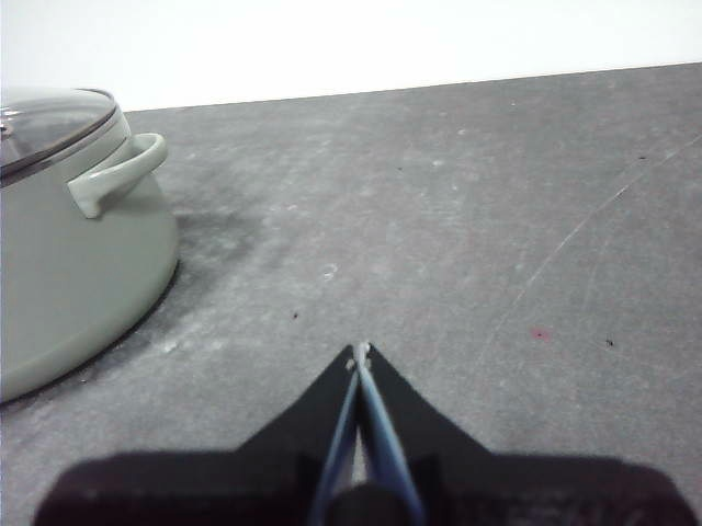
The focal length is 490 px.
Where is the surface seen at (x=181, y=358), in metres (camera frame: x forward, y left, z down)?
(0.325, 0.117, 0.064)

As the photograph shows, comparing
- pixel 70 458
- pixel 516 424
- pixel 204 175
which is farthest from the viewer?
pixel 204 175

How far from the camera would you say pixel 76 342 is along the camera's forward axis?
0.300 m

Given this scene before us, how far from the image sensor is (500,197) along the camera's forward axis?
0.433m

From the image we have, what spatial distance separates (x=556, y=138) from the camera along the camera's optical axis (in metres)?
0.515

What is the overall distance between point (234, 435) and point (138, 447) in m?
0.053

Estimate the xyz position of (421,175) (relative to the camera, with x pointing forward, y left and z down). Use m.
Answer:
(0.496, -0.062, -0.086)

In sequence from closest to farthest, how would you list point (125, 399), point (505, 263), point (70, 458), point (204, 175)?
point (70, 458), point (125, 399), point (505, 263), point (204, 175)

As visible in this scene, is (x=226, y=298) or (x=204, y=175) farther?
(x=204, y=175)

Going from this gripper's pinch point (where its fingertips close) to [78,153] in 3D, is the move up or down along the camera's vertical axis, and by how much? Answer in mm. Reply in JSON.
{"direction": "up", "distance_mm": 88}

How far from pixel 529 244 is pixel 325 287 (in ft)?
0.508

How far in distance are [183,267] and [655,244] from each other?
1.187 feet

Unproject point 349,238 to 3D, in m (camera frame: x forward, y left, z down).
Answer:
(0.419, 0.009, -0.020)

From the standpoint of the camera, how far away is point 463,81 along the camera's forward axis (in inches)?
28.97

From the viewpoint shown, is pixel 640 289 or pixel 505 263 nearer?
pixel 640 289

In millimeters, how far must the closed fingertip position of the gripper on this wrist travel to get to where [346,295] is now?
221

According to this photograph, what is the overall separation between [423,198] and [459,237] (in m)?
0.077

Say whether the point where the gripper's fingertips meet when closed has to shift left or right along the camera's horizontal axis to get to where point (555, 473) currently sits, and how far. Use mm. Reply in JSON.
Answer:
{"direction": "right", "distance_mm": 22}

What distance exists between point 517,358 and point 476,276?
3.16 inches

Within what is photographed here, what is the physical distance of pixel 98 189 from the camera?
28.3 cm

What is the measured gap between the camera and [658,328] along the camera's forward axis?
28.2 cm

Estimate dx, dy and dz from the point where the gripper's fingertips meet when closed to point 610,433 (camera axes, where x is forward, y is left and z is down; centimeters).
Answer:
(10.1, -11.8, 5.5)

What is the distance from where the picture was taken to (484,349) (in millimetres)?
291

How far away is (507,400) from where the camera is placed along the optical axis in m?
0.259

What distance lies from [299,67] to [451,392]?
65.8 centimetres

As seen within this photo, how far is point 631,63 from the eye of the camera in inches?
26.13

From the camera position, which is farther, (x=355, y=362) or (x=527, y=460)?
(x=355, y=362)
